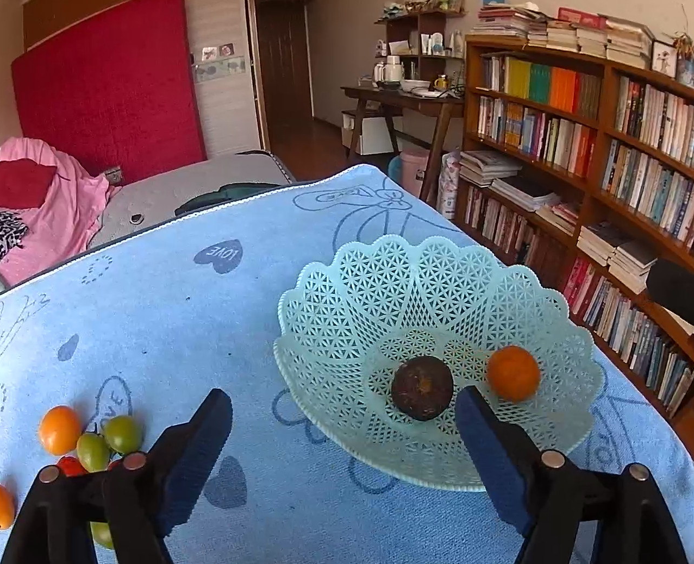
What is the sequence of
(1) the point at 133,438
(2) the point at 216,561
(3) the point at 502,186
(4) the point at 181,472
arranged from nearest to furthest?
(4) the point at 181,472 → (2) the point at 216,561 → (1) the point at 133,438 → (3) the point at 502,186

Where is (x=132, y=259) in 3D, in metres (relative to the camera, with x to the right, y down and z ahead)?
(-0.302, -0.036, 0.403)

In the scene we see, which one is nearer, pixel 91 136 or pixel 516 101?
pixel 516 101

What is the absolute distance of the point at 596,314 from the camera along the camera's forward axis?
3.747ft

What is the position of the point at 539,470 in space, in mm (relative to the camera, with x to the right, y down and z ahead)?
(48, 45, 63)

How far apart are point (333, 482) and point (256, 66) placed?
11.568 ft

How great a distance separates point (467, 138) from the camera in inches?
63.28

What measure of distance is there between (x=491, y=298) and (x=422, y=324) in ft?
0.209

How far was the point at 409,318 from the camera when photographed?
0.282 metres

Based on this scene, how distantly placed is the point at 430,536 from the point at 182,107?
312.4 cm

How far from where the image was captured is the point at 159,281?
0.355 m

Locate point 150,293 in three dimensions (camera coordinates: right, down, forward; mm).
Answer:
(-224, 10, 337)

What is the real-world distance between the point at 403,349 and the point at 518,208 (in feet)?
4.781

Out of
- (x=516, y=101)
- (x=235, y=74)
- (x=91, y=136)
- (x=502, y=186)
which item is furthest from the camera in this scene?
(x=235, y=74)

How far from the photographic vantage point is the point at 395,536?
0.493 ft

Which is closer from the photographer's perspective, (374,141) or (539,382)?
(539,382)

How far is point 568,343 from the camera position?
7.79 inches

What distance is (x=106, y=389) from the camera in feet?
0.764

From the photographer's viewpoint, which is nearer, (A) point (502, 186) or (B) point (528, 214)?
(B) point (528, 214)

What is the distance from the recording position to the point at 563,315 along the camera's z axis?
0.696 feet

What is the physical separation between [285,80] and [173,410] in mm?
5585

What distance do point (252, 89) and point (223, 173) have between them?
1697mm

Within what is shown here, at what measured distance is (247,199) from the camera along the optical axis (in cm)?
52.5
